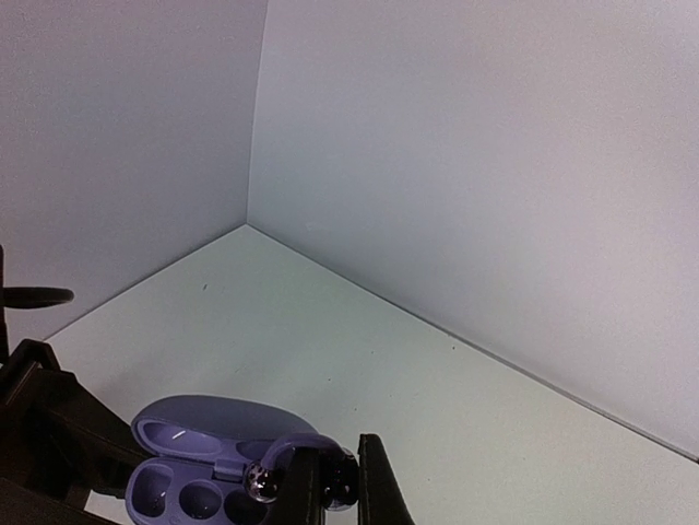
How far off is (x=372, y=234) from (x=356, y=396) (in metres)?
0.281

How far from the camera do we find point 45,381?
0.367ft

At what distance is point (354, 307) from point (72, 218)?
1.549ft

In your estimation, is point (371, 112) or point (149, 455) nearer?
point (149, 455)

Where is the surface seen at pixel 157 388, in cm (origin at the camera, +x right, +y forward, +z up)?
(-24.5, 44.1, -16.7)

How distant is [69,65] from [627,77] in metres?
0.682

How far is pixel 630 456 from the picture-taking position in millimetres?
450

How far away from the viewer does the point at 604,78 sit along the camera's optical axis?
0.354 m

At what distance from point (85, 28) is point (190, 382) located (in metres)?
0.474

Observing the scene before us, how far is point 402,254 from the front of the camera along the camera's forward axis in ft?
2.095

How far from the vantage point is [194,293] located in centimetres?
59.8

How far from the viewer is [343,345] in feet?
1.881

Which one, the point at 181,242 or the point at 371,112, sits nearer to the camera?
the point at 371,112

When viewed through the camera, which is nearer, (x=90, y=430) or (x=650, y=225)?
(x=90, y=430)

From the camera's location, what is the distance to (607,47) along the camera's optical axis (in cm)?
33.3

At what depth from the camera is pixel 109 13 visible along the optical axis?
0.329 metres

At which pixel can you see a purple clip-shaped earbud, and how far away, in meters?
(263, 478), 0.085 meters

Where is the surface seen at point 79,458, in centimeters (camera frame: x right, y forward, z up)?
(-9.9, 10.4, -7.3)
